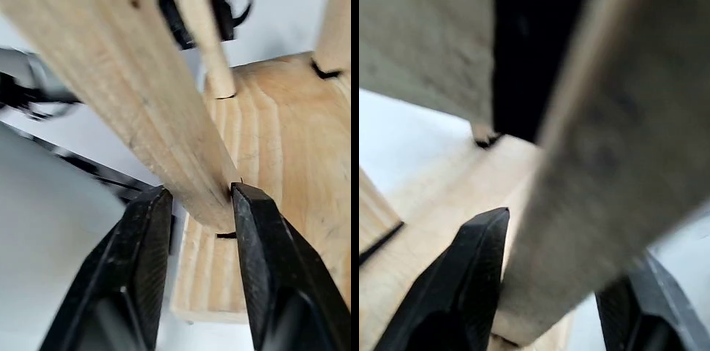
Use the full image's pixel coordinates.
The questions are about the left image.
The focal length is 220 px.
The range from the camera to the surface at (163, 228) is 76mm.
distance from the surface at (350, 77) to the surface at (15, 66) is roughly 377mm
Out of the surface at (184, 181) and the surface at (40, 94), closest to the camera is the surface at (184, 181).
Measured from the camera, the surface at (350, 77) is 171mm away.
